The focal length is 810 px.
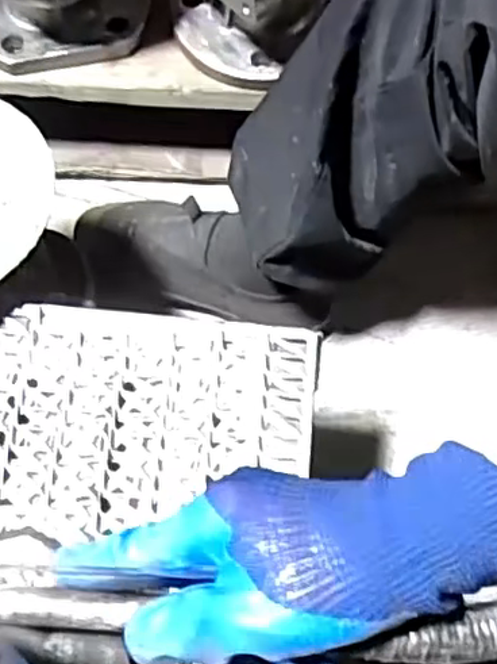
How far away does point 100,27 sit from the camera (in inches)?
26.77

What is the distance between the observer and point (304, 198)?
514 mm

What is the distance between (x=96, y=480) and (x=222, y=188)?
404mm

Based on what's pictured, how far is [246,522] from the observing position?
30.6cm

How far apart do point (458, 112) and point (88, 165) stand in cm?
44.3

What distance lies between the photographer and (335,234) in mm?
535

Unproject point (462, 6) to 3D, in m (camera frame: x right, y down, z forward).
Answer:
(0.096, -0.147, 0.362)

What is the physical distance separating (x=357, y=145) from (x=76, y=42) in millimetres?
297

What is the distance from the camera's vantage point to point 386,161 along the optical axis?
48.1 centimetres

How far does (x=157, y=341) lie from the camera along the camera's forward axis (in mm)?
490

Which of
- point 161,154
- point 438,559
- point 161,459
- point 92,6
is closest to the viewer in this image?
point 438,559

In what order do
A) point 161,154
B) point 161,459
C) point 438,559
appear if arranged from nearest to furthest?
point 438,559 < point 161,459 < point 161,154

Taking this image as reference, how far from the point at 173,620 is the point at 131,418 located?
0.598 ft

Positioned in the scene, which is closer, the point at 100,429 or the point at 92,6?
the point at 100,429

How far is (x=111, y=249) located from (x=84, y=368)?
0.241m

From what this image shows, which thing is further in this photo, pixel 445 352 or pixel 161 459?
pixel 445 352

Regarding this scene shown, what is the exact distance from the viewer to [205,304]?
0.706 metres

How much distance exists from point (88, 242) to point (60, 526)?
0.327 m

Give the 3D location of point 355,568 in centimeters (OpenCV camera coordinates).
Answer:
(3.8, 8.3, 29.0)

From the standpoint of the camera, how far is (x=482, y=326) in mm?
737

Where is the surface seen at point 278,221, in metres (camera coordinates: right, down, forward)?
(0.021, -0.077, 0.556)

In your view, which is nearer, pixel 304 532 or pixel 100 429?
pixel 304 532

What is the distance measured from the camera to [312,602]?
288 mm
